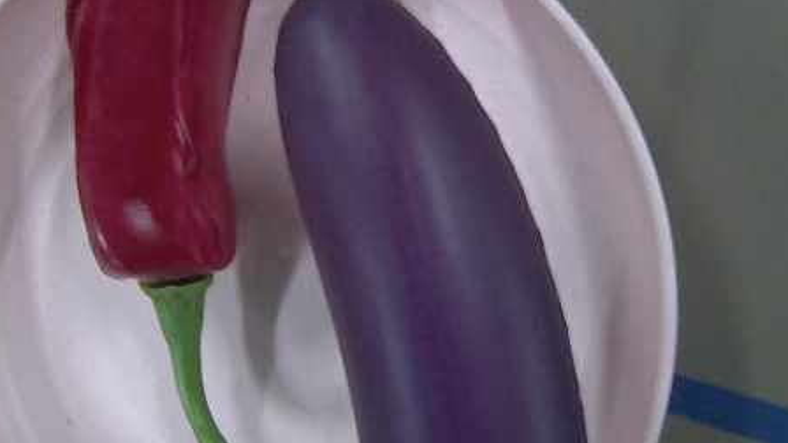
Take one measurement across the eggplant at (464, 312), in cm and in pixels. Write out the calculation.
True span ≈ 4.4 cm
Endpoints: (336, 334), (556, 297)
Apparent span = sqrt((556 - 336)^2 + (334 - 297)^2) = 223 px
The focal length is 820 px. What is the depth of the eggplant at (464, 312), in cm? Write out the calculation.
Depth = focal length * true span / apparent span = 820 * 4.4 / 223 = 16.2 cm
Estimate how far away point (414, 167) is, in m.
0.153
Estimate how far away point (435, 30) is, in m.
0.205
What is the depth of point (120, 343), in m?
0.234
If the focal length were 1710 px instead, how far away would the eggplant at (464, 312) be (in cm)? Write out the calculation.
Depth = focal length * true span / apparent span = 1710 * 4.4 / 223 = 33.7 cm
